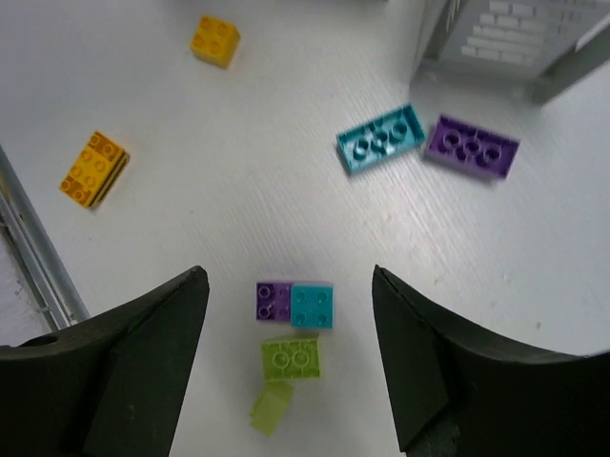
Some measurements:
Q: After rotating the image 360 degrees, is the teal square lego located at <310, 299> on the right or left of the purple lego located at <460, 145>?
A) right
B) left
A: B) left
Q: Viewed from the camera, which direction does the teal square lego located at <310, 299> move if it trades places with the purple lego located at <460, 145>: right or left?
A) right
B) left
A: A) right
Q: If the image is covered over from the bottom upward, is the teal square lego located at <310, 299> hidden before the purple lego located at <460, 145>?
A) yes
B) no
A: A) yes
